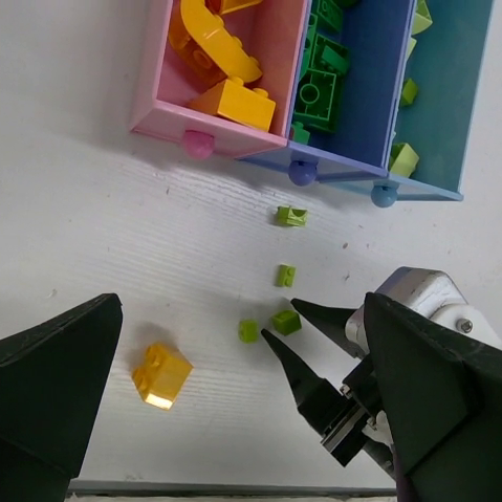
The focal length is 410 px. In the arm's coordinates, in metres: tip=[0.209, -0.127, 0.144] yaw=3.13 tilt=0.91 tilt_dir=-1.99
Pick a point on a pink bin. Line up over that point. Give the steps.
Pink bin: pixel (269, 31)
Going straight down, the gripper lands at: (153, 267)
Error right in the picture ≈ 0.066 m
Error up in the picture ≈ 0.148 m
Picture right, in the arm's axes = (cos(yaw), sin(yaw)) = (cos(3.13), sin(3.13)) = (-1.000, 0.012)
Picture up, in the arm's axes = (-sin(yaw), cos(yaw)) = (-0.012, -1.000)
Move = error right × picture right + error up × picture up = 0.066 × (-1.000, 0.012) + 0.148 × (-0.012, -1.000) = (-0.068, -0.147) m
Target = tip + move = (0.209, -0.127) + (-0.068, -0.147) = (0.141, -0.274) m
Distance to move = √((-0.068)² + (-0.147)²) = 0.162 m
Lined up before moving (within 0.02 m)? 0.162 ≥ 0.02, so no
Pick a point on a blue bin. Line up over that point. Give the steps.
Blue bin: pixel (365, 37)
Going straight down, the gripper lands at: (153, 267)
Error right in the picture ≈ 0.144 m
Error up in the picture ≈ 0.160 m
Picture right, in the arm's axes = (cos(yaw), sin(yaw)) = (cos(3.13), sin(3.13)) = (-1.000, 0.012)
Picture up, in the arm's axes = (-sin(yaw), cos(yaw)) = (-0.012, -1.000)
Move = error right × picture right + error up × picture up = 0.144 × (-1.000, 0.012) + 0.160 × (-0.012, -1.000) = (-0.146, -0.158) m
Target = tip + move = (0.209, -0.127) + (-0.146, -0.158) = (0.063, -0.285) m
Distance to move = √((-0.146)² + (-0.158)²) = 0.215 m
Lined up before moving (within 0.02 m)? 0.215 ≥ 0.02, so no
